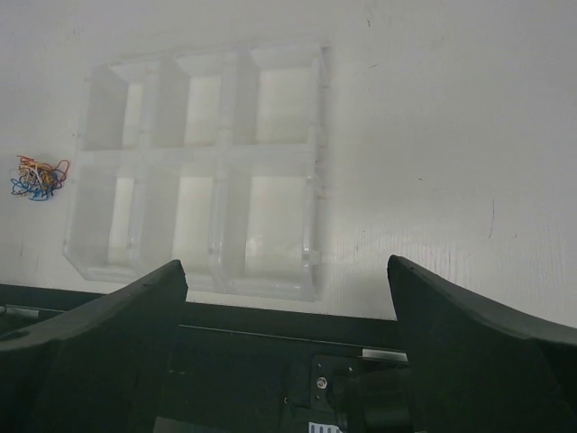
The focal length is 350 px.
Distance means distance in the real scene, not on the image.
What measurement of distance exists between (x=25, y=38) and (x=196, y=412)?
0.754m

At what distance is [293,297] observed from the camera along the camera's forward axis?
0.447m

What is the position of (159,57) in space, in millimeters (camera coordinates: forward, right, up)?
(503, -188, 236)

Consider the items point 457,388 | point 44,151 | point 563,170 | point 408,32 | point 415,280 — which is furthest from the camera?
point 44,151

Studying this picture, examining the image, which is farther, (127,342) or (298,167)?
(298,167)

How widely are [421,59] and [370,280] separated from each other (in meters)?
0.302

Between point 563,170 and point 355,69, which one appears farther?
point 355,69

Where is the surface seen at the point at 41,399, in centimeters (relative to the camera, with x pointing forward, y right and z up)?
(6.2, -4.4, -3.2)

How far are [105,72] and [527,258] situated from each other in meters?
0.651

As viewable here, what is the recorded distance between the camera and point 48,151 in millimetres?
628

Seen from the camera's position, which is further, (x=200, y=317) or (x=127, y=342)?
(x=200, y=317)

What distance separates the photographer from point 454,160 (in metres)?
0.440

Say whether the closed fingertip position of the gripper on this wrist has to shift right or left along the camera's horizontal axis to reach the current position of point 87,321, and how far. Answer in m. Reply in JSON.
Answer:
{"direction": "left", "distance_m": 0.046}

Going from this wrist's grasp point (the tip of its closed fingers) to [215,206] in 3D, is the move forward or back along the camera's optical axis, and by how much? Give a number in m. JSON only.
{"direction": "forward", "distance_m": 0.290}

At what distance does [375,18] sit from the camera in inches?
19.27

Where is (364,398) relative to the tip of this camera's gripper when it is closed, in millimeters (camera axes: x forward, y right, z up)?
(163, 69, -140)

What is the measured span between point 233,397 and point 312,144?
0.354 m

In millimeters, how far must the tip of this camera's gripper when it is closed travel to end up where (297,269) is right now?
331

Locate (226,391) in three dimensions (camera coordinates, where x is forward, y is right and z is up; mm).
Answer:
(483, -87, -234)

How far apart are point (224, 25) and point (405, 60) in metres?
0.289

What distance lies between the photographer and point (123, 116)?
1.932ft

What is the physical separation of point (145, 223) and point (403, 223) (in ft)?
1.118

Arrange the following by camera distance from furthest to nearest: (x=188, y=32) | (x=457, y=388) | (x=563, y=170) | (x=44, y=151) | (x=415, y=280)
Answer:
1. (x=44, y=151)
2. (x=188, y=32)
3. (x=563, y=170)
4. (x=415, y=280)
5. (x=457, y=388)

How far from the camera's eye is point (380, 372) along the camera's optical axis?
1.082 feet

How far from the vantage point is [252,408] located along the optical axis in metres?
0.471

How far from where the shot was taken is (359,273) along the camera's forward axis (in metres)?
0.458

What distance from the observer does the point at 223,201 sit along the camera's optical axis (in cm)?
43.7
